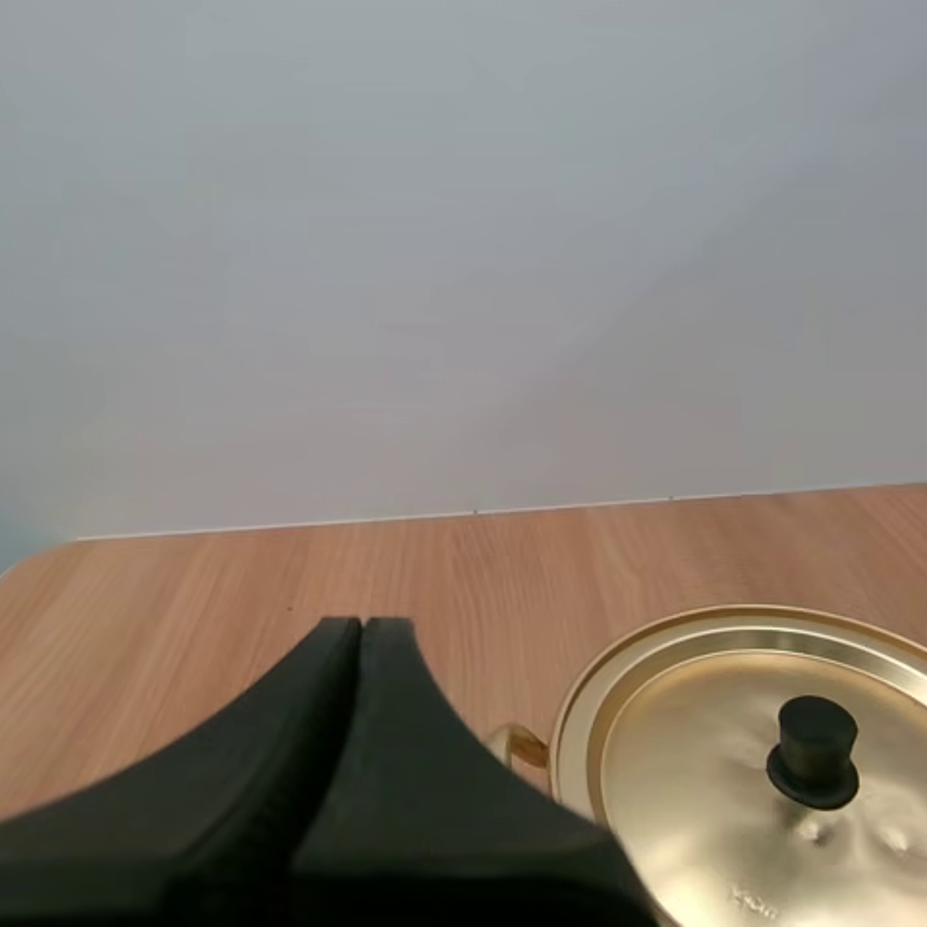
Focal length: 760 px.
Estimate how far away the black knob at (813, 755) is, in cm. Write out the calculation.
Physical size ≈ 3.4 cm
Edges: (813, 696), (813, 806)
Size in pixels = 806 − 696 = 110 px
Distance from the camera = focal length × physical size ÷ size in pixels = 760 × 3.4 ÷ 110 = 23.5 cm
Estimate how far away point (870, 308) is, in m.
0.459
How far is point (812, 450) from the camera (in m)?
0.510
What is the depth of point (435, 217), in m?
0.434
